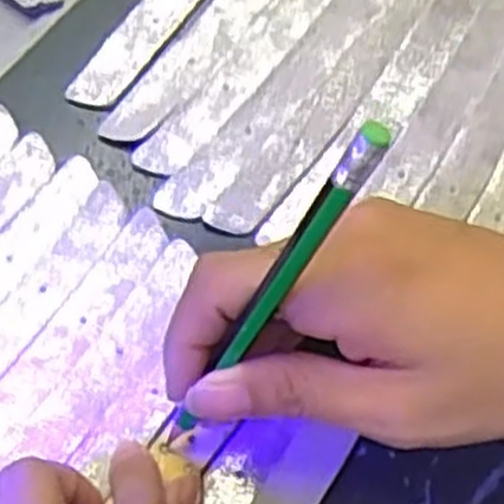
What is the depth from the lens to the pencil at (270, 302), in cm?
25.3
